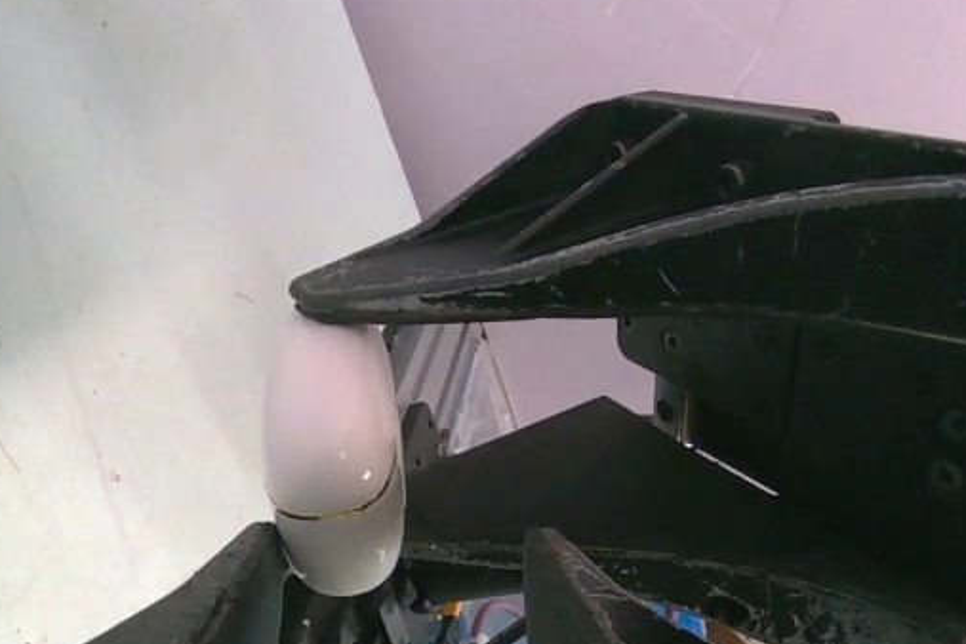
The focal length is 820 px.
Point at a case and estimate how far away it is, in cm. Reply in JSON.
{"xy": [330, 444], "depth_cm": 13.0}
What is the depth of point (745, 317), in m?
0.12
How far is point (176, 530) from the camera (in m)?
0.27
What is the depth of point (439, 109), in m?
0.60
